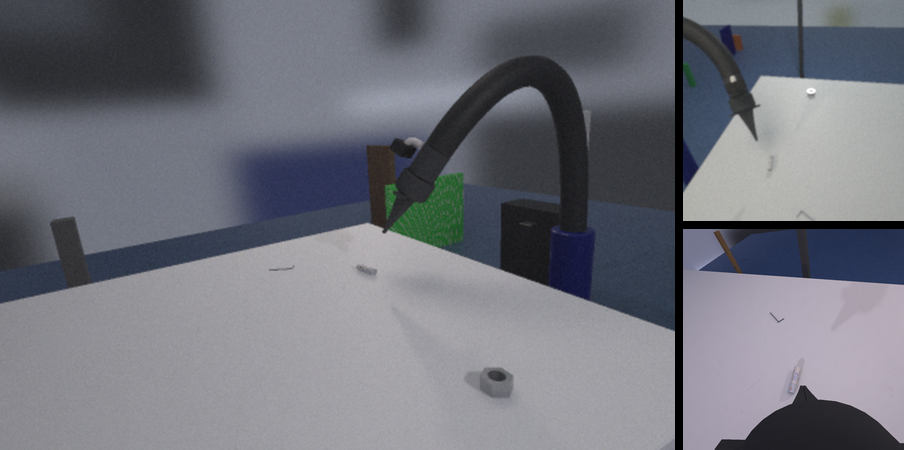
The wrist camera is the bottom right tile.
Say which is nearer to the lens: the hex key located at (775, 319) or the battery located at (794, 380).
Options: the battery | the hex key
the battery
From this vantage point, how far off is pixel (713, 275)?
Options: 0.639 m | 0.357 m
0.639 m
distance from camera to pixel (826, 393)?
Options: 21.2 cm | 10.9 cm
21.2 cm
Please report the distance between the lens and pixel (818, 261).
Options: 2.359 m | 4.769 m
2.359 m
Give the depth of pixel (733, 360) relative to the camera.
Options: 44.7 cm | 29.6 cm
29.6 cm
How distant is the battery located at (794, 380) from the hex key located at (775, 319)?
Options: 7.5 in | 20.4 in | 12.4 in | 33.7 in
7.5 in
